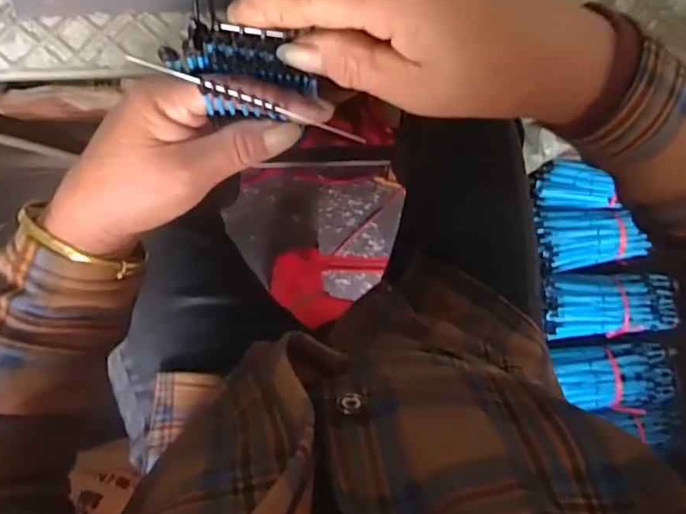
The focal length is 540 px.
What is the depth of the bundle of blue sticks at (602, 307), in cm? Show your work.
Edge pixels: (545, 308), (675, 305)
True size ~ 25.3 cm
Apparent size = sqrt((675 - 545)**2 + (308 - 305)**2) = 130 px
Depth = focal length * true size / apparent size = 540 * 25.3 / 130 = 105.1 cm
